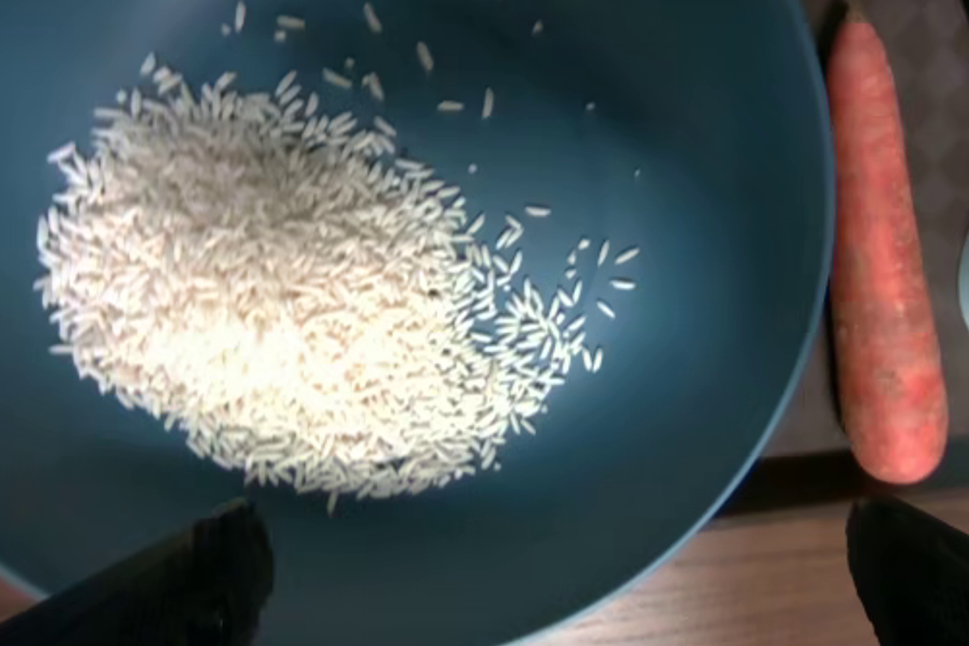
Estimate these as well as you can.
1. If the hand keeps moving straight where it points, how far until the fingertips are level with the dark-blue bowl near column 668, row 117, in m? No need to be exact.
about 0.09 meters
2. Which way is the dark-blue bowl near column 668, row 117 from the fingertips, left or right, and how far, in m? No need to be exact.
0.03 meters right
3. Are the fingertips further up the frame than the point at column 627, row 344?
no
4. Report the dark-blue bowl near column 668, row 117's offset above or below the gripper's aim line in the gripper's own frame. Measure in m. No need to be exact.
0.05 meters up
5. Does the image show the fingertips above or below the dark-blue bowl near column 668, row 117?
below
